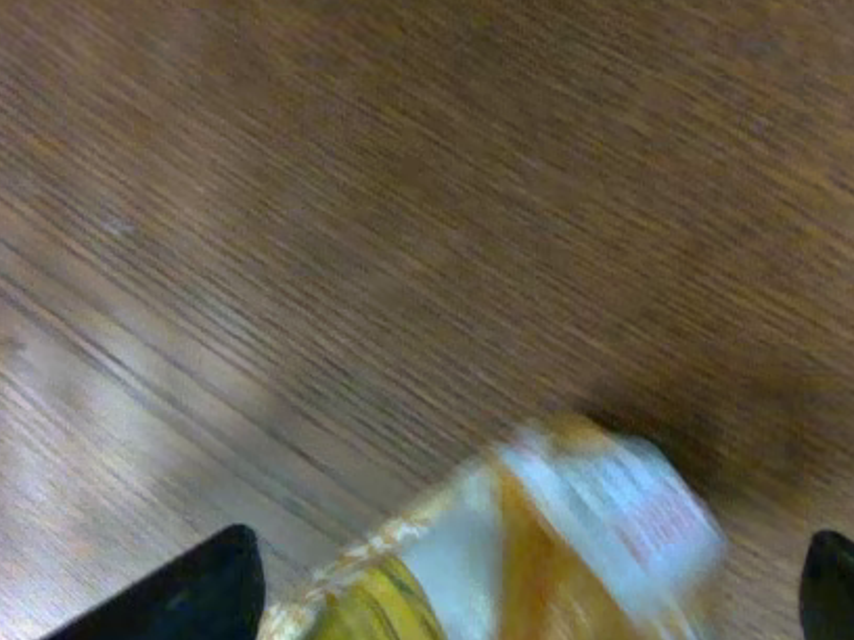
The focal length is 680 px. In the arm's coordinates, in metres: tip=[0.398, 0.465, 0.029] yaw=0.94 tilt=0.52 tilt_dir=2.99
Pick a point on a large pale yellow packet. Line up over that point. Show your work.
Large pale yellow packet: at (520, 538)
Spot straight below the gripper: (550, 537)
Gap right in the picture: about -0.004 m
Gap up in the picture: about -0.001 m
Picture right, in the arm's axes = (cos(yaw), sin(yaw)) = (cos(0.94), sin(0.94)) = (0.590, 0.808)
Picture up, in the arm's axes = (-sin(yaw), cos(yaw)) = (-0.808, 0.590)
Move = gap right * picture right + gap up * picture up = -0.004 * (0.590, 0.808) + (-0.001) * (-0.808, 0.590) = (-0.002, -0.004) m
New position = tip + move = (0.398, 0.465) + (-0.002, -0.004) = (0.396, 0.461) m
Distance to move = sqrt((-0.002)^2 + (-0.004)^2) = 0.004 m
Lined up before the move (within 0.02 m)? 0.004 < 0.02, so yes
